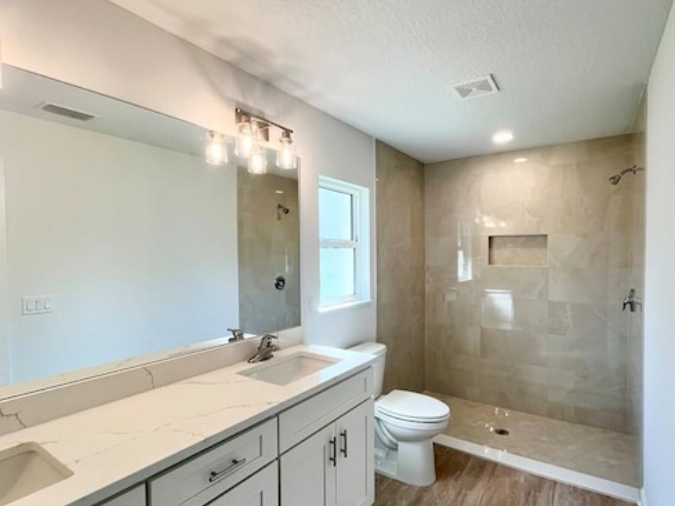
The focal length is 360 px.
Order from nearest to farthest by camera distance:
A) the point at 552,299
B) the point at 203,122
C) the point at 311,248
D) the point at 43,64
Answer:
the point at 43,64, the point at 203,122, the point at 311,248, the point at 552,299

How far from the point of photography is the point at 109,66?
1.40 meters

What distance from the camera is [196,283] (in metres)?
1.73

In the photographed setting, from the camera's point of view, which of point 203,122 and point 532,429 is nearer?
point 203,122

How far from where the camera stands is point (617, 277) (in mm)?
2455

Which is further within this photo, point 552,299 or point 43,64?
point 552,299

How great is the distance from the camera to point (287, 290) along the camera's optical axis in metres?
2.09

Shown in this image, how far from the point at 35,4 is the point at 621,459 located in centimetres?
365

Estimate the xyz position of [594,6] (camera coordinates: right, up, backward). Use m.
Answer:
(0.93, 0.89, -1.21)

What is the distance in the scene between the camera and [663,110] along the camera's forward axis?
4.34ft

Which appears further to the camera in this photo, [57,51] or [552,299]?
[552,299]

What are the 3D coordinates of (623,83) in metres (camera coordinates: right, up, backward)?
(1.49, 0.88, -1.72)

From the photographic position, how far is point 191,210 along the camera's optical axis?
1.71 meters

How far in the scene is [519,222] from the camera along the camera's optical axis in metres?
2.87

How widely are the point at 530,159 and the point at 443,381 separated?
213 cm

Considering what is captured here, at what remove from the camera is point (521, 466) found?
2159 mm

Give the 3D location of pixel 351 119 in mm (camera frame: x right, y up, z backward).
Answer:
(111, 887, -2391)

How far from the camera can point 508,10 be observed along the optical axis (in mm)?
1265

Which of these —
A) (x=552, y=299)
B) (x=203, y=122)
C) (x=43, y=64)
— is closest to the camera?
(x=43, y=64)

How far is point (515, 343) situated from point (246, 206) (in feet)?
8.05

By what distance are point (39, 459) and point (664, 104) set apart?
243cm

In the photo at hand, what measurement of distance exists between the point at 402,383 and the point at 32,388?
8.08ft

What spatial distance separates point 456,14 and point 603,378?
8.93ft
